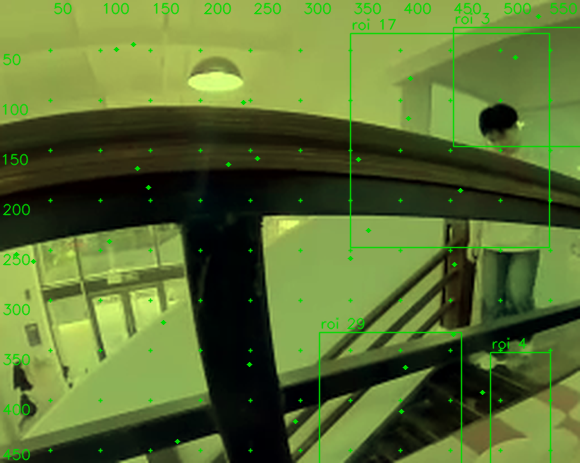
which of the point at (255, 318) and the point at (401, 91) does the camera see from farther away point at (401, 91)
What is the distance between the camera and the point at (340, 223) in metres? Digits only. 1.95
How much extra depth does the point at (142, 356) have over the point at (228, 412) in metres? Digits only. 1.41
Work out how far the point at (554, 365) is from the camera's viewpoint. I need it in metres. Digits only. 1.62
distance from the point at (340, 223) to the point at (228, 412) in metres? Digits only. 1.72
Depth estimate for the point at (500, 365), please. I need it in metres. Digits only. 1.76
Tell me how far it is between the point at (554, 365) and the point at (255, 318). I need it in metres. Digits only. 2.28
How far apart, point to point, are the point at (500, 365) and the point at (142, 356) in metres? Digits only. 2.08
